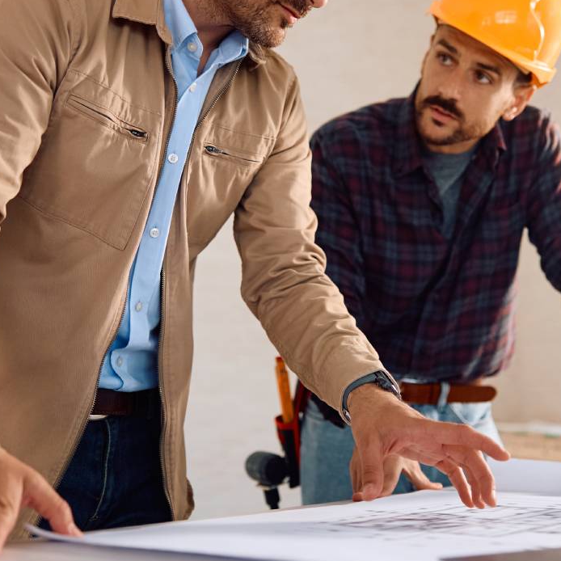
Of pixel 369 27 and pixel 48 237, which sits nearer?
pixel 48 237

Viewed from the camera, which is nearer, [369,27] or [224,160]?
[224,160]

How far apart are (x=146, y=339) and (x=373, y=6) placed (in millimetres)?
4870

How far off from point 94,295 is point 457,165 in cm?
111

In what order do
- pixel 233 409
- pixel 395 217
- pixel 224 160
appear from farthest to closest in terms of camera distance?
pixel 233 409, pixel 395 217, pixel 224 160

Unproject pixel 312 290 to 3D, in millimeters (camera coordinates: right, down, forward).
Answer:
(48, 15, 1413)

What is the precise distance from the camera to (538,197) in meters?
2.04

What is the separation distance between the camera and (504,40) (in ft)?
7.16

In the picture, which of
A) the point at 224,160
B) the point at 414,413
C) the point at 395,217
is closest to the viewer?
the point at 414,413

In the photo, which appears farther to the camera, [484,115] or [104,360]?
[484,115]

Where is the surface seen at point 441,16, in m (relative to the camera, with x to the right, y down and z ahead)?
(0.38, -0.63, 2.22)

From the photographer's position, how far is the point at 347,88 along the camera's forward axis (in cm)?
574

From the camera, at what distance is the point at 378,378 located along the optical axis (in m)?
1.24

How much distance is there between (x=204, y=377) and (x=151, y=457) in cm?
401

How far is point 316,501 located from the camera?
1.93m

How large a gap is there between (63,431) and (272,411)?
4189mm

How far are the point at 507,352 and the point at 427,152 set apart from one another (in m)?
0.48

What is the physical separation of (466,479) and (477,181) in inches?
43.7

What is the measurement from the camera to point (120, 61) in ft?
4.41

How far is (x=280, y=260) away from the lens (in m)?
1.46

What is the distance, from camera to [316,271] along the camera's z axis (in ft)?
4.78

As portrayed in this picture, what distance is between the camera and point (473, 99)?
2.08 m

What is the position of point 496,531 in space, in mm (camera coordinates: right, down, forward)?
(186, 215, 829)
